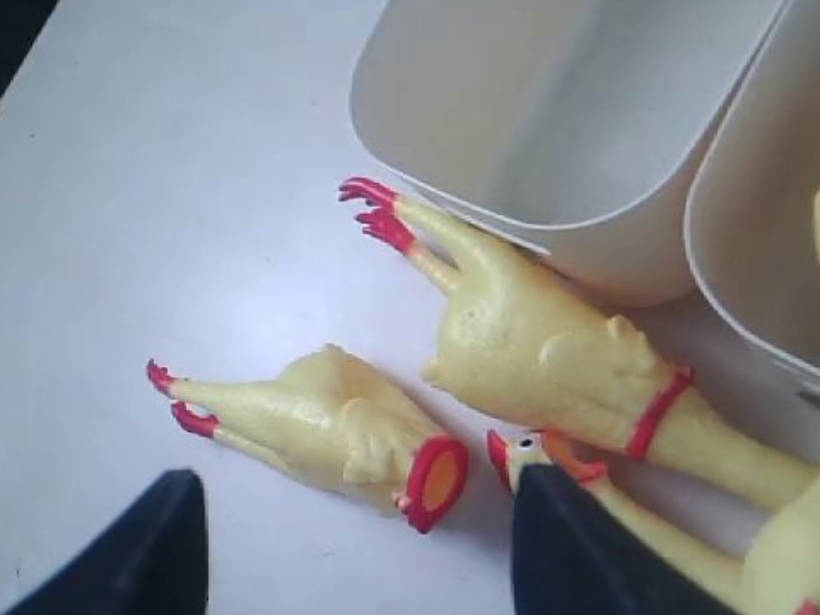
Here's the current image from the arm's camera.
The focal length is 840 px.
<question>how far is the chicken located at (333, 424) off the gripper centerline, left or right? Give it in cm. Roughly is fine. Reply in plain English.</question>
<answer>The left-right offset of the chicken located at (333, 424) with respect to the end effector is 1 cm left.</answer>
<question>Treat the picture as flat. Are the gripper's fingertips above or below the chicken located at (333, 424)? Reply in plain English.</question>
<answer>The gripper's fingertips appear below the chicken located at (333, 424) in the picture.</answer>
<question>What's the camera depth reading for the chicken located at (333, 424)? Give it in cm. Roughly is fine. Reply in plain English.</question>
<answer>Seen from the camera, the chicken located at (333, 424) lies at a depth of 45 cm.</answer>
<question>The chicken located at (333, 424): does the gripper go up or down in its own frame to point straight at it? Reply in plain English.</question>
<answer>In the tool frame, the vertical direction toward the chicken located at (333, 424) is down.</answer>
